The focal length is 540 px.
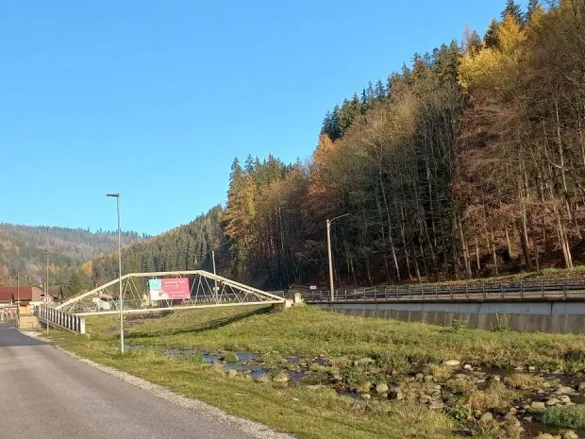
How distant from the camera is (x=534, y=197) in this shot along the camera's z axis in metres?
41.8

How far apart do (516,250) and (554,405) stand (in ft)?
117

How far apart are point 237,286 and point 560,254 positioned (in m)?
29.8

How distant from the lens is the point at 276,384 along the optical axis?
18792mm

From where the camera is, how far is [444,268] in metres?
53.7

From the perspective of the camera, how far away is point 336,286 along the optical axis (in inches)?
2927

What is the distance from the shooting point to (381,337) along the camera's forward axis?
107 feet

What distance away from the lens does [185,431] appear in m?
10.4

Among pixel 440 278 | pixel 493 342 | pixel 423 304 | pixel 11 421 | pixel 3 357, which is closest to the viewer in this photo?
pixel 11 421

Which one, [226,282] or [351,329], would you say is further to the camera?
[226,282]

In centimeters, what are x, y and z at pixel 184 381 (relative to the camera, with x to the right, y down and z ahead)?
(-350, 527, 1758)

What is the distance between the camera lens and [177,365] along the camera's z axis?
23.6 meters

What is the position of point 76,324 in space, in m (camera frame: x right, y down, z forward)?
(-21.63, 10.53, 54.67)

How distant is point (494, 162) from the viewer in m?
41.0

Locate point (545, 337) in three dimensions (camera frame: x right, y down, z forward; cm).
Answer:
(1142, 531, 2410)

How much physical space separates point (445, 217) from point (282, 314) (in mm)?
18964

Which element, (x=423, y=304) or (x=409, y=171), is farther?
(x=409, y=171)

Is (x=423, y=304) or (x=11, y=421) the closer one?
(x=11, y=421)

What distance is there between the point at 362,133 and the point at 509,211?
23563 millimetres

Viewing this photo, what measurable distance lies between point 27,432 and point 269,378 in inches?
449

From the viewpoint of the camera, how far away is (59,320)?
199 feet

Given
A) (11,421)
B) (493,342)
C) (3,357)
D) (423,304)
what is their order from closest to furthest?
(11,421) → (493,342) → (3,357) → (423,304)

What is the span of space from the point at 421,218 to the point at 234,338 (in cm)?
2246
